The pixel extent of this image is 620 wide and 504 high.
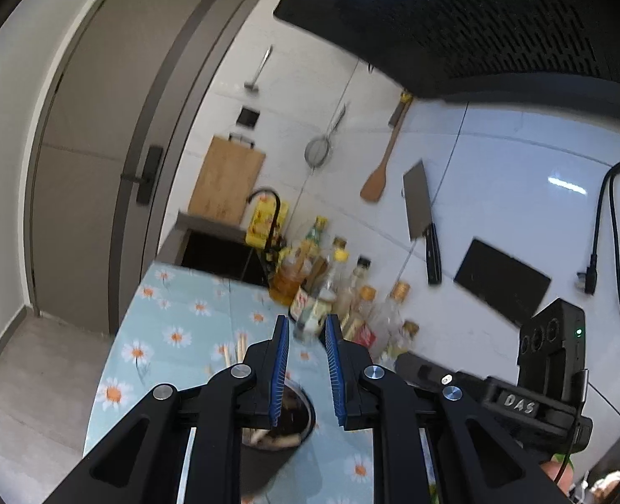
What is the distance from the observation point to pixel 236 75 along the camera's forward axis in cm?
91.8

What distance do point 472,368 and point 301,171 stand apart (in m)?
1.082

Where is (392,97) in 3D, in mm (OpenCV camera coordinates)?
(278, -520, 721)

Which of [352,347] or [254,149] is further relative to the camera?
[254,149]

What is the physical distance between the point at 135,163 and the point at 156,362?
986 mm

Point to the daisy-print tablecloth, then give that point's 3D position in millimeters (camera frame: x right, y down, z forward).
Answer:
[175,313], at (-303, 137, 509)

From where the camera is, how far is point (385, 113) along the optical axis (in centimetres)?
74.9

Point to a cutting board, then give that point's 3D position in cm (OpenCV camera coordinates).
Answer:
(227, 180), at (-37.1, -32.1, 108.3)

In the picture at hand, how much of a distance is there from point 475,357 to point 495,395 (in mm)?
308

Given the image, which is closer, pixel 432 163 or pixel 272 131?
pixel 432 163

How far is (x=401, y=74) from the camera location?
49.3cm

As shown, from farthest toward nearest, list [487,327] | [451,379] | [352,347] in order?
[487,327]
[451,379]
[352,347]

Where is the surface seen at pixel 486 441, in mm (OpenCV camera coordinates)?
(50, 52, 44)

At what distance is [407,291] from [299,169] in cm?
88.3

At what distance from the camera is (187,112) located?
3.035 ft

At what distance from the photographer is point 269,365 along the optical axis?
8.6 centimetres

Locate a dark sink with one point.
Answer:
[220, 255]

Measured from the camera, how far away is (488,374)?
0.997 ft

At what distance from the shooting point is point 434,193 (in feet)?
1.671

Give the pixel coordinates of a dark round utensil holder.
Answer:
[285, 432]

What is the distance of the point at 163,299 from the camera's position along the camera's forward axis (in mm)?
533
